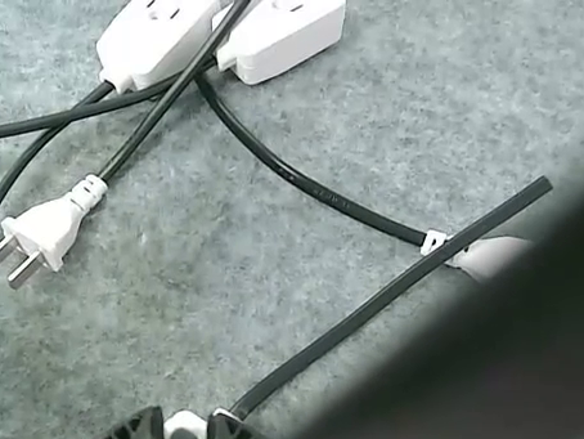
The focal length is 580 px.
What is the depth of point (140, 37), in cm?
23.3
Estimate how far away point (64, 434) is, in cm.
20.4
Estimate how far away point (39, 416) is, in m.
0.207
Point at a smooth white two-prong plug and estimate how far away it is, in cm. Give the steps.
Position in the image: (44, 232)
Endpoints: (34, 206), (62, 260)
Size in the image = sqrt((62 - 34)^2 + (260 - 206)^2) = 61 px
Physical size: about 2.3 cm
Depth = focal length * physical size / size in the image = 580 * 2.3 / 61 = 21.9 cm
